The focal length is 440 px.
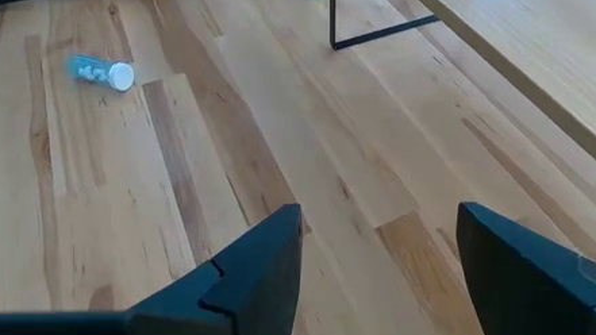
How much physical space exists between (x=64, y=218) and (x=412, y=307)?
10.84 inches

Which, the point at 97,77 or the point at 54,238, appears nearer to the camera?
the point at 54,238

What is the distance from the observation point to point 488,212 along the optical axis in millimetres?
96

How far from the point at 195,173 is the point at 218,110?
0.08 meters

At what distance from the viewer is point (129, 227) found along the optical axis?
1.167 ft

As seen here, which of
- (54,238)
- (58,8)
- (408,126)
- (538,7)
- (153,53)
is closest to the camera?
(538,7)

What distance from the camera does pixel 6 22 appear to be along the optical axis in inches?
21.22

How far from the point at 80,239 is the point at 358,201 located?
0.706ft

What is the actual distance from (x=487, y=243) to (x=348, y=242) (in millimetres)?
255

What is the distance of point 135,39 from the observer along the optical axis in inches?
20.03

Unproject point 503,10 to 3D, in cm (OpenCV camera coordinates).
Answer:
(13.5, -10.4, 27.0)

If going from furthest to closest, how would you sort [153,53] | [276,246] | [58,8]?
1. [58,8]
2. [153,53]
3. [276,246]

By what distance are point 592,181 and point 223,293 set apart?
39.6 cm

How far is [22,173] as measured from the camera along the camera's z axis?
0.40m

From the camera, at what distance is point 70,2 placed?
563 mm

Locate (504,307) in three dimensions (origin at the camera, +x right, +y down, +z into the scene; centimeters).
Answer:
(3.9, 2.6, 8.0)

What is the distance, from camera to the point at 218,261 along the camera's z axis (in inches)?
3.01

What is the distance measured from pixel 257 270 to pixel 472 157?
13.79 inches

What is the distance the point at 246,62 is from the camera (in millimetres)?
476

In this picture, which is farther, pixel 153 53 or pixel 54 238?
pixel 153 53

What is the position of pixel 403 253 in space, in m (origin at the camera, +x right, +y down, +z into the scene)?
(0.080, 0.065, 0.328)

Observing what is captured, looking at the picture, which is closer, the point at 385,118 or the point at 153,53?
the point at 385,118

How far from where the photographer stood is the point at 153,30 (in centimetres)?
51.9
